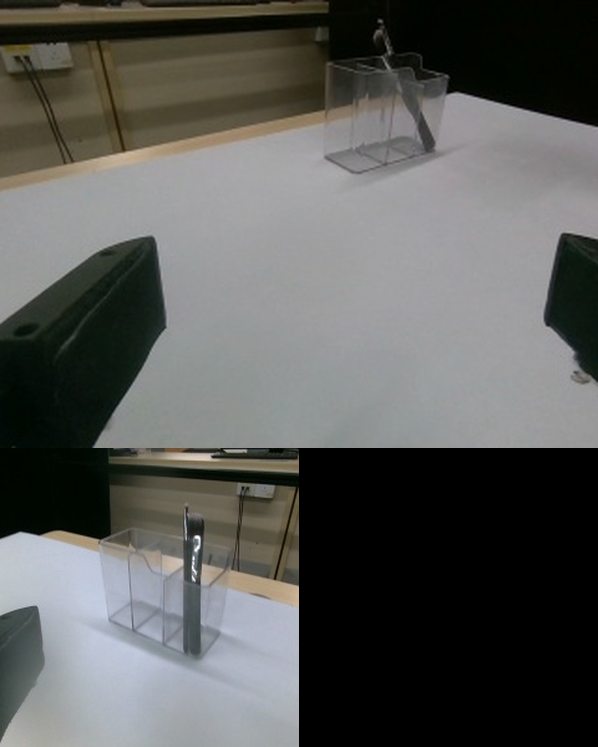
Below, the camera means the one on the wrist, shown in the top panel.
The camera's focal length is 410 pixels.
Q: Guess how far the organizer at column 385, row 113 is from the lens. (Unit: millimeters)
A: Roughly 395 millimeters
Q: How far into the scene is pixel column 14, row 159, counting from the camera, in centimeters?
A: Roughly 129.9 centimeters
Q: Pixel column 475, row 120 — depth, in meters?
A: Roughly 0.570 meters
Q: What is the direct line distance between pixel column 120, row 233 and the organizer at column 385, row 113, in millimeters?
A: Roughly 264 millimeters
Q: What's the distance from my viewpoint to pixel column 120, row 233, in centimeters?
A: Roughly 32.0 centimeters
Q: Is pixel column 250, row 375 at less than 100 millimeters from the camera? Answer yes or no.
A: No
